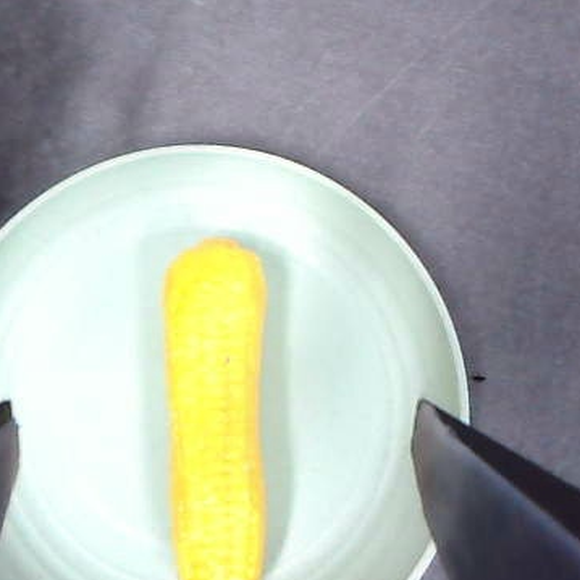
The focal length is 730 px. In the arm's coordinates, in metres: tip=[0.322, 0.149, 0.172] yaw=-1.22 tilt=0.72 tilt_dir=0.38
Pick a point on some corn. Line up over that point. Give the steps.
Corn: at (215, 280)
Where the gripper would land: (220, 477)
Offset right in the picture ~ -0.003 m
Offset up in the picture ~ 0.070 m
Picture right, in the arm's axes = (cos(yaw), sin(yaw)) = (cos(-1.22), sin(-1.22)) = (0.344, -0.939)
Picture up, in the arm's axes = (-sin(yaw), cos(yaw)) = (0.939, 0.344)
Move = offset right * picture right + offset up * picture up = -0.003 * (0.344, -0.939) + 0.070 * (0.939, 0.344) = (0.065, 0.027) m
Goal = tip + move = (0.322, 0.149) + (0.065, 0.027) = (0.387, 0.176) m
Length of the move = sqrt(0.065**2 + 0.027**2) = 0.070 m
Already lined up (within 0.02 m)? 0.070 >= 0.02, so no
